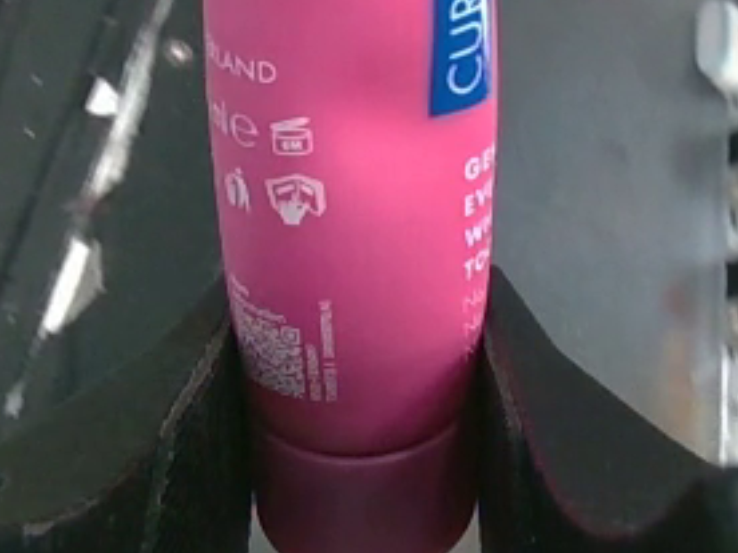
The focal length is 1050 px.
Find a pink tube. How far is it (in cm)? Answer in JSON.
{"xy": [348, 1], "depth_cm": 8.9}
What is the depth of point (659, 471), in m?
0.08
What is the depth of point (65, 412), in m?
0.09
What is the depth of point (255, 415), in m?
0.12
